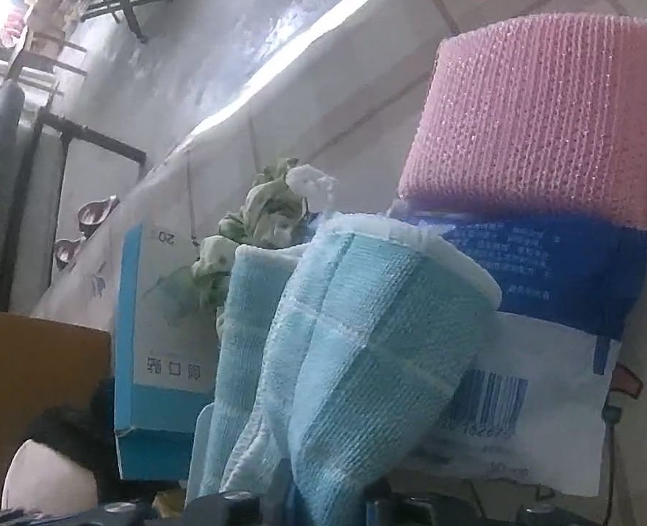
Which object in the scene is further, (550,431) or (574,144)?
(574,144)

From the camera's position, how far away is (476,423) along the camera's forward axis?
13.5 cm

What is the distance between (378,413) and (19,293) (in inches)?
47.42

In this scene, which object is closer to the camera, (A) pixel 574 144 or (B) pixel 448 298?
(B) pixel 448 298

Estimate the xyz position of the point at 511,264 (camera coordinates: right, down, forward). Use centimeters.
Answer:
(5.2, 0.0, 14.5)

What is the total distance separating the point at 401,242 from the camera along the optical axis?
109 mm

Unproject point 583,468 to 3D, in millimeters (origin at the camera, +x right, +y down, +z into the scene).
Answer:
(75, 57, 134)

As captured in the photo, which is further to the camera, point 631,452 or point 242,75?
point 242,75

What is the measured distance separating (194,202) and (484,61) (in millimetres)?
235

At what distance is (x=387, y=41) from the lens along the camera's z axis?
0.268 metres

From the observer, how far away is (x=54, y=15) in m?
2.121

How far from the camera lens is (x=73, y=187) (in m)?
1.997

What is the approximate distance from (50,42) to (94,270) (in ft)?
8.629

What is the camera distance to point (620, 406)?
0.147 meters

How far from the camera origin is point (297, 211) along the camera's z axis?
0.216 m

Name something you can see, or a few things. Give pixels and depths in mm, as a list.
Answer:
- blue-and-white packet (537, 312): 138 mm
- pink sponge (544, 123): 164 mm

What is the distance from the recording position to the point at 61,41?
257.9cm

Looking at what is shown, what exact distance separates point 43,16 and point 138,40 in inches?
23.40
